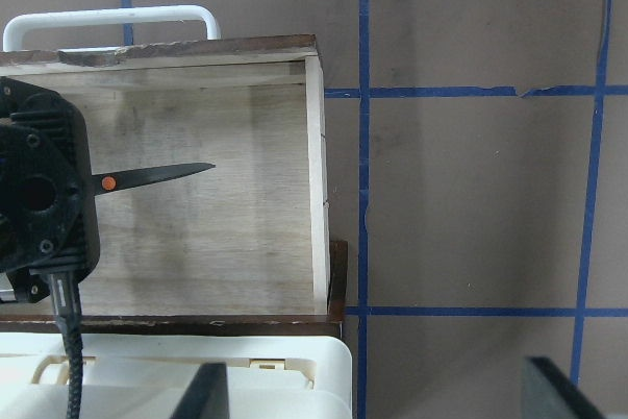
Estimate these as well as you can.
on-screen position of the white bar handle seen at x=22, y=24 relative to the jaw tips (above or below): above
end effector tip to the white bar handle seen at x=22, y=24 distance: 37.3 centimeters
